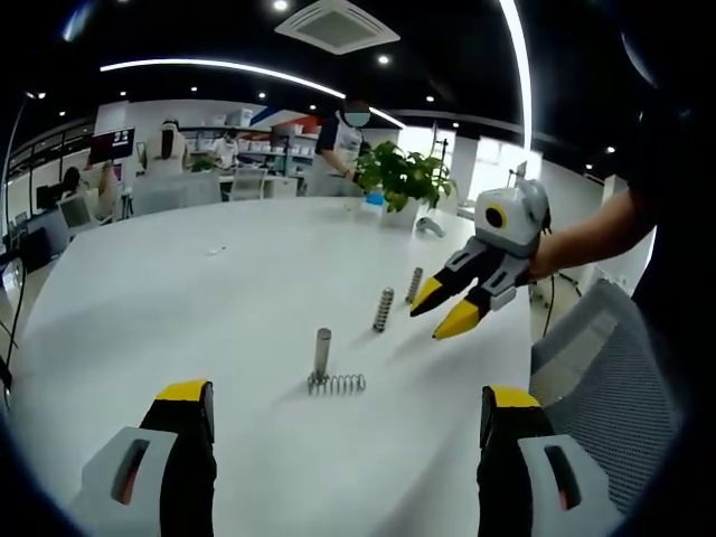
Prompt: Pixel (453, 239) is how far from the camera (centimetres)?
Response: 86.5 cm or so.

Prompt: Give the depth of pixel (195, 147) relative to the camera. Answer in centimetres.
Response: Roughly 326.1 cm.

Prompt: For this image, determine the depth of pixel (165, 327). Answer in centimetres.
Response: About 21.2 cm from the camera.

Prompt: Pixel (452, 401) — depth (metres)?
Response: It's about 0.196 m away.

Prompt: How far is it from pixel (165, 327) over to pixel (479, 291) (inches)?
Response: The distance is about 14.0 in.

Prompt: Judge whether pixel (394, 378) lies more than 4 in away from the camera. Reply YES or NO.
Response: YES.

